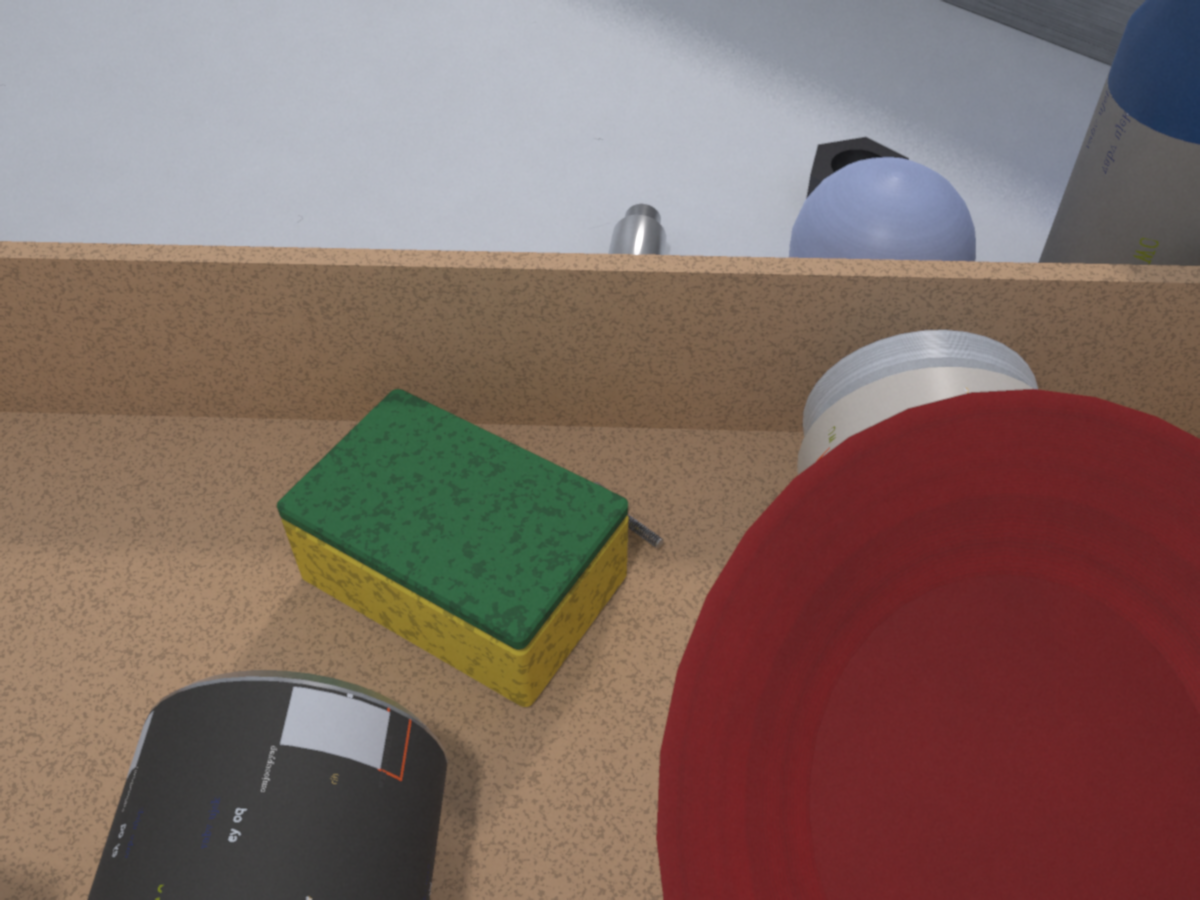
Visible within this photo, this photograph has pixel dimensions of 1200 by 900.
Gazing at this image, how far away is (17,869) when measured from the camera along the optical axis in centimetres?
30.2

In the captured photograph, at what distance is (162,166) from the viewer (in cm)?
51.1

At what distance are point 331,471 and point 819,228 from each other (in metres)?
0.19

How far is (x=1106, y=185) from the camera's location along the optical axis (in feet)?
1.20

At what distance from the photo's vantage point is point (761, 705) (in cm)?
23.5

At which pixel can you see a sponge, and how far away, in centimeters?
[459, 542], 32.3 centimeters

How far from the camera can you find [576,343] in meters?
0.37

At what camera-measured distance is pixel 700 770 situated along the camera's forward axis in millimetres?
221

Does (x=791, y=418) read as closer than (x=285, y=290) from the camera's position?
No

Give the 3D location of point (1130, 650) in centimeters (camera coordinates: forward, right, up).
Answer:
(26.6, 12.4, -4.7)

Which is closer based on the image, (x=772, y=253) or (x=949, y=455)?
(x=949, y=455)

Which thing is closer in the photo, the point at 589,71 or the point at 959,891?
the point at 959,891

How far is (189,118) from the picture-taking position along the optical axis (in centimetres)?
53.5

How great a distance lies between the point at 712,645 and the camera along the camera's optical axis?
0.23 meters

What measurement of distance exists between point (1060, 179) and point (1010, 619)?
0.31m

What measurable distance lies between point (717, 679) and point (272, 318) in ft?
0.70

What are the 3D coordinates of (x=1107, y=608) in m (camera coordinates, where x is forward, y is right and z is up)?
(0.267, 0.119, -0.037)

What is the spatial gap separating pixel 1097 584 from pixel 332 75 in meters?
0.44
